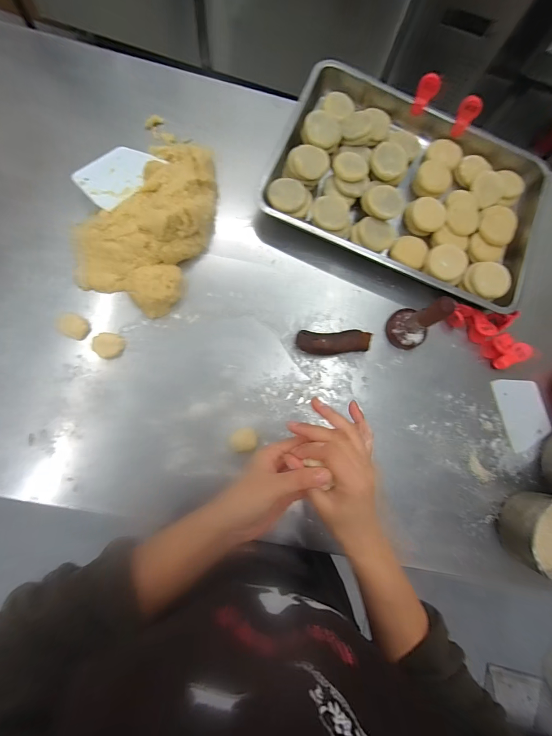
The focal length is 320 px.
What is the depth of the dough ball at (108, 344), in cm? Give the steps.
Opposite edges: (91, 346), (125, 346)
True size: about 5.3 cm
Size in the image = 125 - 91 = 34 px
Distance = focal length * true size / size in the image = 320 * 5.3 / 34 = 49.9 cm
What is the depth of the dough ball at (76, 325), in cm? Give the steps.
Opposite edges: (58, 327), (90, 327)
True size: about 5.1 cm
Size in the image = 90 - 58 = 32 px
Distance = focal length * true size / size in the image = 320 * 5.1 / 32 = 51.0 cm
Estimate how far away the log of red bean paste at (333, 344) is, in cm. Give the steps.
Opposite edges: (294, 343), (370, 342)
True size: about 12.7 cm
Size in the image = sqrt((370 - 294)^2 + (343 - 342)^2) = 76 px
Distance = focal length * true size / size in the image = 320 * 12.7 / 76 = 53.5 cm
